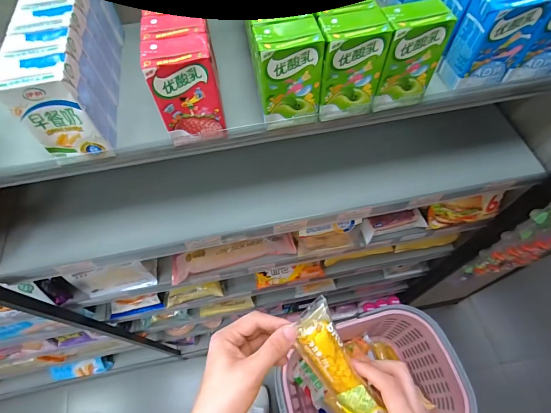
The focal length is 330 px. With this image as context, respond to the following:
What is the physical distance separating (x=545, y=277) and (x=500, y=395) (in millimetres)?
590

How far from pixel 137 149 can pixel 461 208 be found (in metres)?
0.592

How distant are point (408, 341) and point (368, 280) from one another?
8.08 inches

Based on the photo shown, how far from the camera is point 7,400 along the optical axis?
54.42 inches

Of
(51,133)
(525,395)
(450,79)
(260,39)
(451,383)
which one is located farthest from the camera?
(525,395)

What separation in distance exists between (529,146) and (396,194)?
9.98 inches

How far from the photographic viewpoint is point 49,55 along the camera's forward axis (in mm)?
317

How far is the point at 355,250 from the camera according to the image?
2.275 feet

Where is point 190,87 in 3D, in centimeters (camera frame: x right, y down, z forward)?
(-8.6, -12.0, 33.5)

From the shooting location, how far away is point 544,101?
1.882 ft

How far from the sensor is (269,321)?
1.222 ft

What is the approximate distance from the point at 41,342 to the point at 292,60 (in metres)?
1.047

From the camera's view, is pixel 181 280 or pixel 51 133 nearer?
pixel 51 133

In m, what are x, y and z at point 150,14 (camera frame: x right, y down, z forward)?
(-0.131, -0.202, 0.348)

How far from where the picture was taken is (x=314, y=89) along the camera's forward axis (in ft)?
1.190

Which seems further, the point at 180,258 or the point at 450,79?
the point at 180,258

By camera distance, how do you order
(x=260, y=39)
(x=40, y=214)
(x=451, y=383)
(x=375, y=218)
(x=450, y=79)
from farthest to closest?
(x=451, y=383), (x=375, y=218), (x=40, y=214), (x=450, y=79), (x=260, y=39)

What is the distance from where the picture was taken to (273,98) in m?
0.364

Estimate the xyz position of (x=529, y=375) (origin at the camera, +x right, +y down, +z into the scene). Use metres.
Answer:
(1.172, 0.782, 1.528)

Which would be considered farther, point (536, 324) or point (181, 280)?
point (536, 324)

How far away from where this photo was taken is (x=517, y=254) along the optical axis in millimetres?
786

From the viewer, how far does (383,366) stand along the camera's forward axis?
15.03 inches

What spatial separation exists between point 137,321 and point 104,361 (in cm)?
52.9
